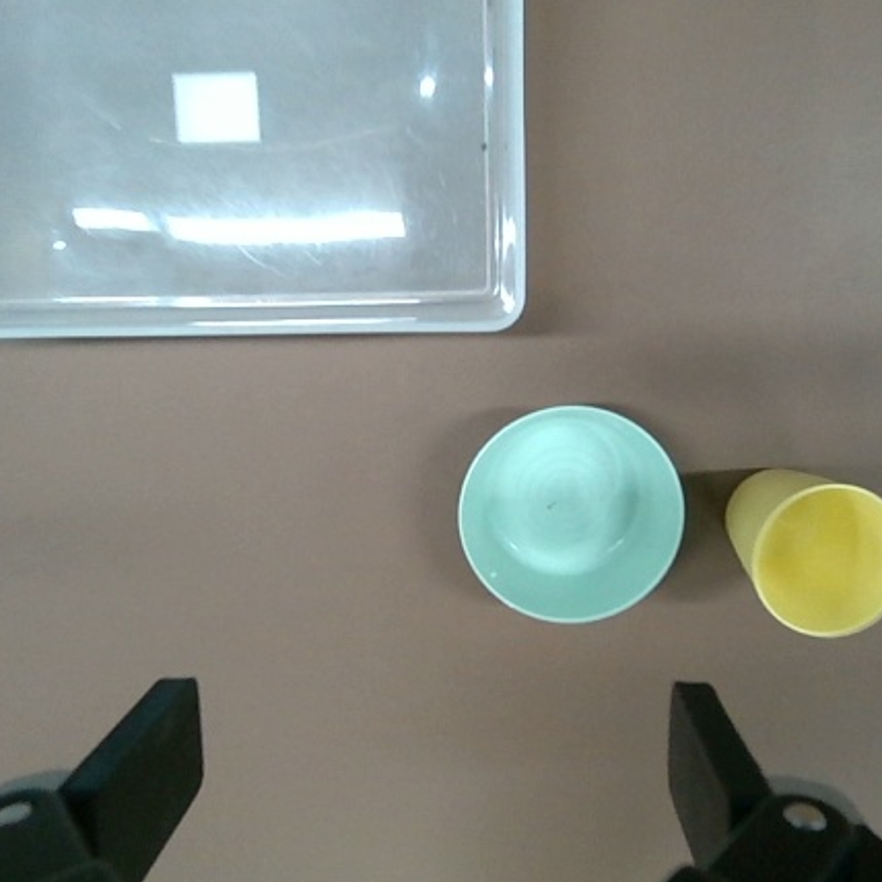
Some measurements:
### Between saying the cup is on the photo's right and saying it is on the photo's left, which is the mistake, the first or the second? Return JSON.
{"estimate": "the second"}

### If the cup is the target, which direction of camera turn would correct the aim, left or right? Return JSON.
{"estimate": "right"}

